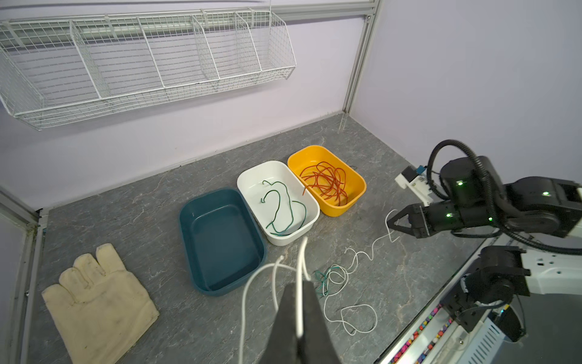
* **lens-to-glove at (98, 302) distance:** 16.8 inches.
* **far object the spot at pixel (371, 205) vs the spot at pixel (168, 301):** The spot at pixel (371, 205).
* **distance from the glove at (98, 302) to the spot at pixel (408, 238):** 29.9 inches.
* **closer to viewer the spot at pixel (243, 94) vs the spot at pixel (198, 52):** The spot at pixel (198, 52).
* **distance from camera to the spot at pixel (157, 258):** 19.7 inches.
